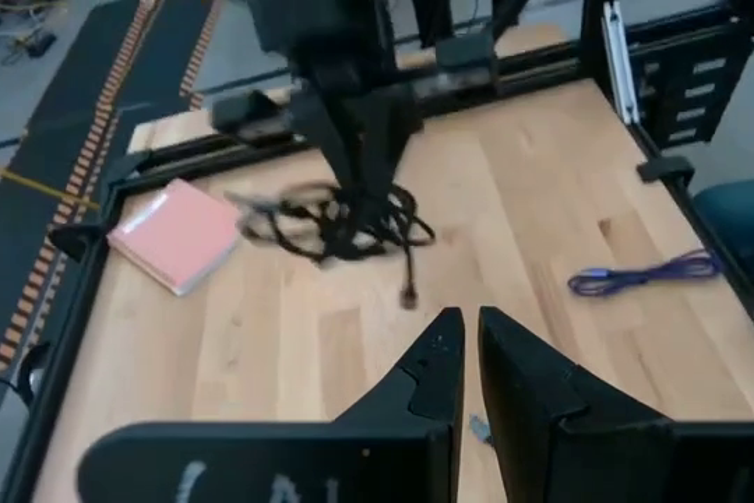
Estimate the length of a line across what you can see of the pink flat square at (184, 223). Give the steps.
Real size ≈ 13.2 cm
Edges: (145, 271), (208, 195)
Size in the image = sqrt((208 - 145)^2 + (271 - 195)^2) = 99 px
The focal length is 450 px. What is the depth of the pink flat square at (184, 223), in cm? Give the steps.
Depth = focal length * real size / size in the image = 450 * 13.2 / 99 = 60.0 cm
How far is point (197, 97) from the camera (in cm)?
236.6
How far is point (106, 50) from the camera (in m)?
2.846
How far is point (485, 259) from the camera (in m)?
0.516
